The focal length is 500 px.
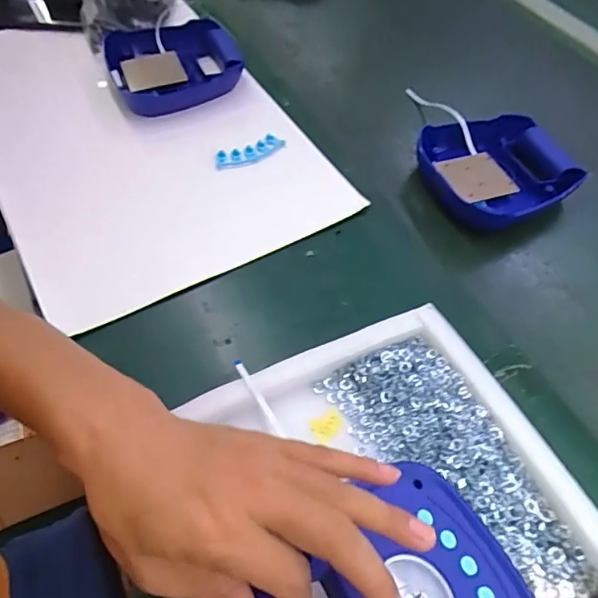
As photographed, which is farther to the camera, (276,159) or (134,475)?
(276,159)

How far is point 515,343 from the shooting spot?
1.652 feet

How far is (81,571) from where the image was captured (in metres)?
0.499

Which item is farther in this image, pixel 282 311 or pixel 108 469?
pixel 282 311

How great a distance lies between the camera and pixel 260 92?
28.17 inches

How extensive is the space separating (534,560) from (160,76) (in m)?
0.719

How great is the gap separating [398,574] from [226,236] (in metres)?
0.618

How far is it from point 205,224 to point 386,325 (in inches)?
17.78

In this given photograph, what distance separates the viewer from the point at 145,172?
0.788m

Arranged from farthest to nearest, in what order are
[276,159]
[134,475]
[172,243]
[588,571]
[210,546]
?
[172,243] → [276,159] → [588,571] → [134,475] → [210,546]

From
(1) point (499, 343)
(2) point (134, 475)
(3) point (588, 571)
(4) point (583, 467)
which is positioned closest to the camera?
(2) point (134, 475)

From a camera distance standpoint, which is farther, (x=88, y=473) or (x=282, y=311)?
(x=282, y=311)

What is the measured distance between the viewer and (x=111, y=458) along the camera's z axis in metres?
0.270

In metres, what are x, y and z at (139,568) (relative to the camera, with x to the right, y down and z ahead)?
(-0.081, 0.137, 0.254)

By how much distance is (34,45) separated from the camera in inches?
29.52

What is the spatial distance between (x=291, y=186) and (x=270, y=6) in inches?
16.33

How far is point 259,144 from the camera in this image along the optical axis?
0.652 m

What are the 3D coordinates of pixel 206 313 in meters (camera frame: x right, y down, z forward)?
(-0.096, 0.015, 0.517)

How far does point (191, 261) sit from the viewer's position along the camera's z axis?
92.3 cm

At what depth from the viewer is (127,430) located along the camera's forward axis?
0.928ft

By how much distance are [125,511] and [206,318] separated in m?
0.278

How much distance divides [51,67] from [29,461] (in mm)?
635

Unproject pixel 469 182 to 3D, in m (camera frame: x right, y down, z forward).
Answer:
(0.210, -0.144, 0.617)
